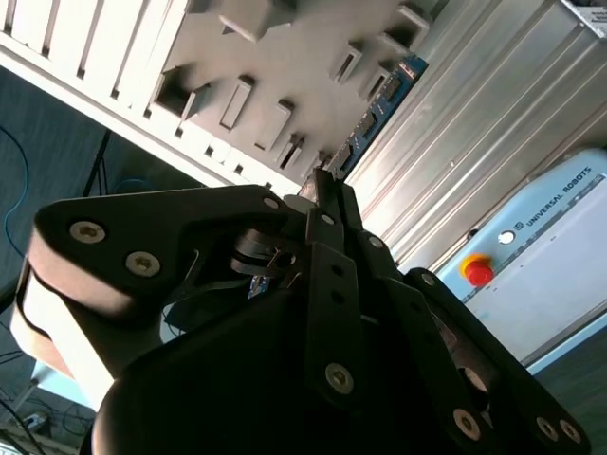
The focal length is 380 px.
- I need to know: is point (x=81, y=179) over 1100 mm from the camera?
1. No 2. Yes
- 2
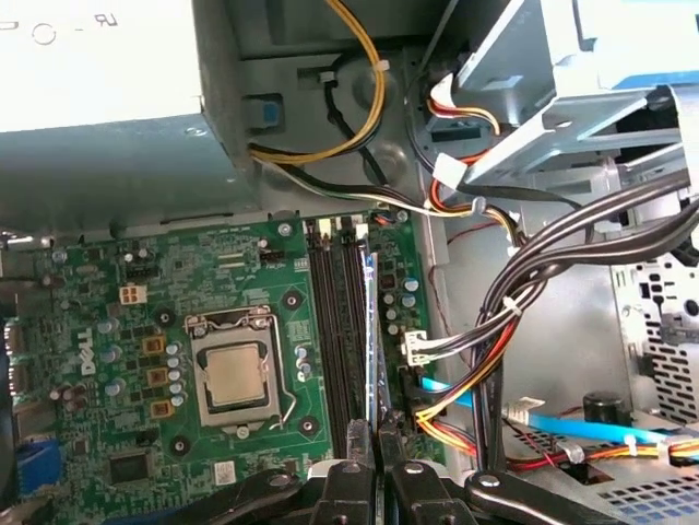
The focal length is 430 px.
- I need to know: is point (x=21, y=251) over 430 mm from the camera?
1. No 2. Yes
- 1
